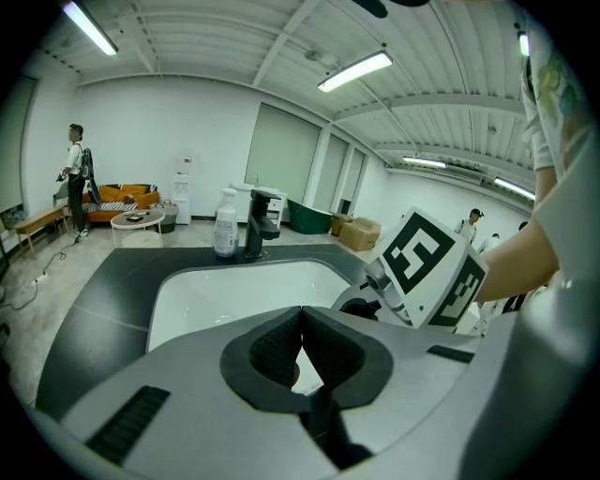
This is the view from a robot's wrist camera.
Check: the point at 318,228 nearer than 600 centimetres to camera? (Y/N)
Y
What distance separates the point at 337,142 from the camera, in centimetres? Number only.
342.6
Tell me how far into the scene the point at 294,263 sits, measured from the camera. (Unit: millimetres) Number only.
444
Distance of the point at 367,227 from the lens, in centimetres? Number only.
312.7
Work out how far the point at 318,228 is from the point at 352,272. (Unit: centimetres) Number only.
304.1
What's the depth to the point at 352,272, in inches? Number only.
18.2
